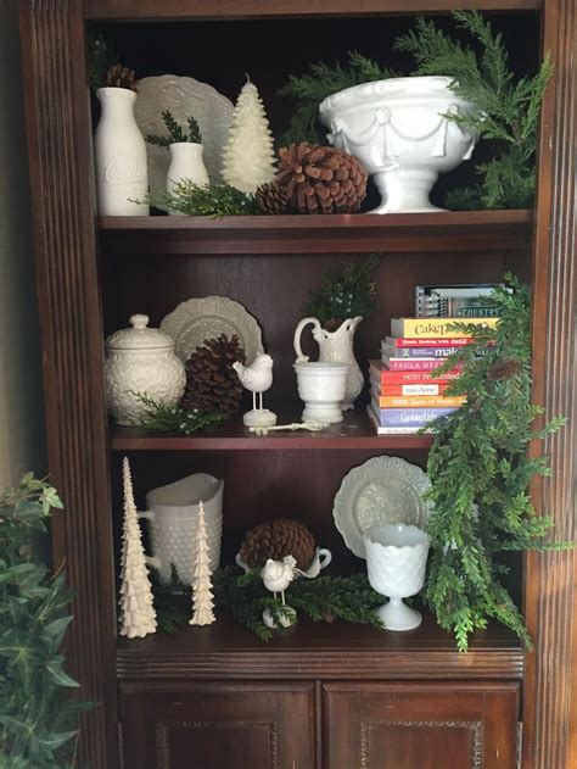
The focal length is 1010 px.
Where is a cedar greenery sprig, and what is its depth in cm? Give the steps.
Pixel: (487, 475)
Endpoints: (465, 647), (509, 274)
Size in pixels = √((509 - 465)² + (647 - 274)²) = 376 px
Actual size ≈ 63.8 cm
Distance = focal length × actual size / size in pixels = 1010 × 63.8 / 376 = 171.4 cm
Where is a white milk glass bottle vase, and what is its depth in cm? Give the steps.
Pixel: (119, 156)
Endpoints: (115, 88), (124, 215)
Size in pixels = √((124 - 115)² + (215 - 88)²) = 127 px
Actual size ≈ 21.6 cm
Distance = focal length × actual size / size in pixels = 1010 × 21.6 / 127 = 171.8 cm
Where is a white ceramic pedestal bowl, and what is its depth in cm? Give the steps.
Pixel: (401, 135)
Endpoints: (334, 94), (452, 168)
Size in pixels = √((452 - 334)² + (168 - 94)²) = 139 px
Actual size ≈ 23.6 cm
Distance = focal length × actual size / size in pixels = 1010 × 23.6 / 139 = 171.5 cm
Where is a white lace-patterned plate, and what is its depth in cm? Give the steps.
Pixel: (181, 110)
Endpoints: (169, 74), (212, 183)
Size in pixels = √((212 - 169)² + (183 - 74)²) = 117 px
Actual size ≈ 21.9 cm
Distance = focal length × actual size / size in pixels = 1010 × 21.9 / 117 = 189.1 cm
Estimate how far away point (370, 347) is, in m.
2.051
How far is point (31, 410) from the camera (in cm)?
185.8
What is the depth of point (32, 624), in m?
1.328
